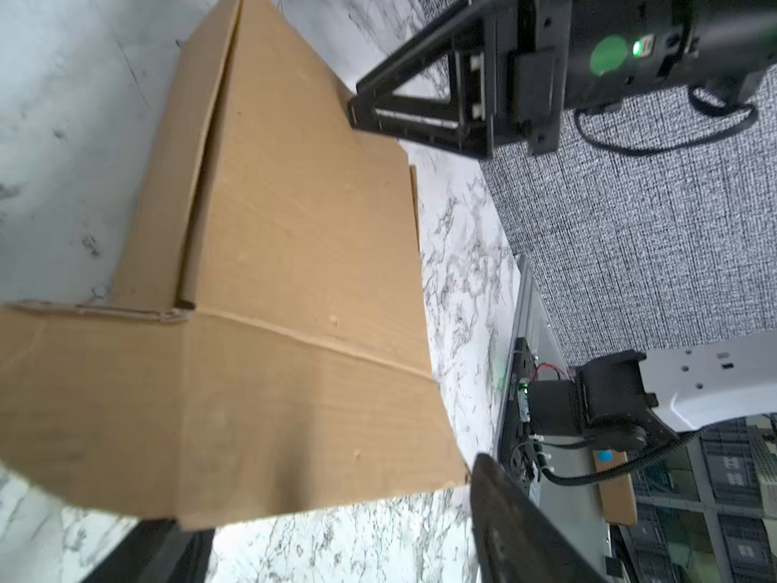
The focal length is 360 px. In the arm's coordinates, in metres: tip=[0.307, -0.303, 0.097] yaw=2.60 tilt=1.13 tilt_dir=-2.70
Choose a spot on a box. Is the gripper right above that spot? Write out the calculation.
Box: pixel (286, 273)
Going straight down, the gripper lands at: (293, 466)
Error right in the picture ≈ 0.001 m
Error up in the picture ≈ 0.059 m
Picture right, in the arm's axes = (cos(yaw), sin(yaw)) = (cos(2.60), sin(2.60)) = (-0.857, 0.516)
Picture up, in the arm's axes = (-sin(yaw), cos(yaw)) = (-0.516, -0.857)
Move = error right × picture right + error up × picture up = 0.001 × (-0.857, 0.516) + 0.059 × (-0.516, -0.857) = (-0.031, -0.050) m
Target = tip + move = (0.307, -0.303) + (-0.031, -0.050) = (0.276, -0.353) m
Distance to move = √((-0.031)² + (-0.050)²) = 0.059 m
Lined up (within 0.02 m)? 0.059 ≥ 0.02, so no
